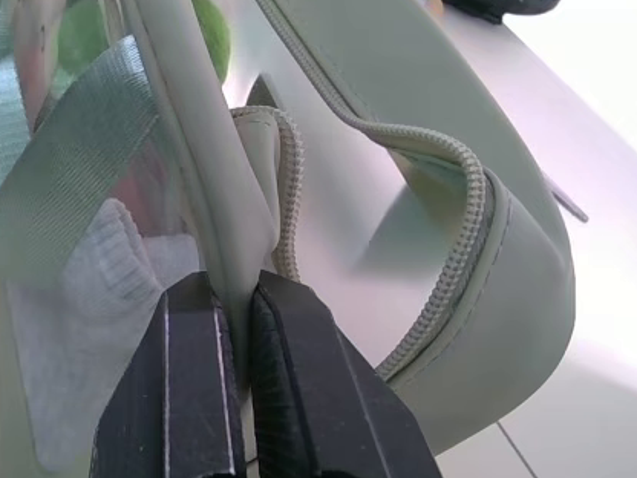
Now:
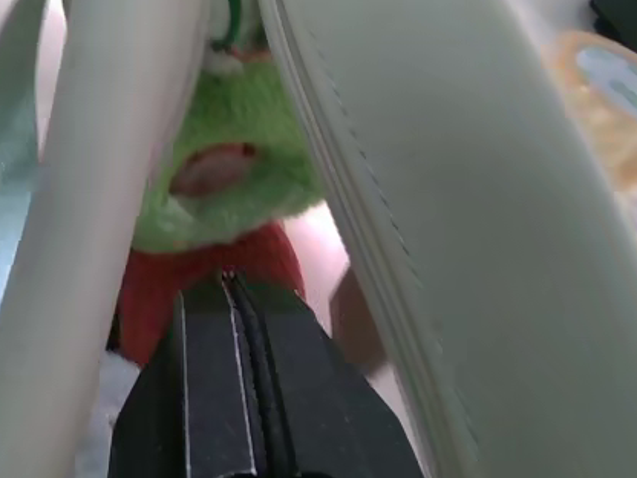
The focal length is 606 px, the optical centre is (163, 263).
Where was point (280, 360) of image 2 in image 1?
on the gripper
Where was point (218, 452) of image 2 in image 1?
on the gripper
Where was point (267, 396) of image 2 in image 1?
on the gripper
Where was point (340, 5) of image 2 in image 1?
out of view
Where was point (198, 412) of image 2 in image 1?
on the gripper
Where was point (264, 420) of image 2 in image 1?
on the gripper
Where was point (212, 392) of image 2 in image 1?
on the gripper
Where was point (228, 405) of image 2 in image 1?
on the gripper
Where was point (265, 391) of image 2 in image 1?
on the gripper
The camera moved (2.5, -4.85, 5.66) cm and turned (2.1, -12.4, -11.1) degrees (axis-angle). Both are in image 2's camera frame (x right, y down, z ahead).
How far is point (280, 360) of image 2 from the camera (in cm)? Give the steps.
In image 1: it moves with the camera, so can't triangulate
Depth ≈ 6.6 cm
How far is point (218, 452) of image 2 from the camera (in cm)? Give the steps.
In image 1: it moves with the camera, so can't triangulate
Depth ≈ 5.7 cm
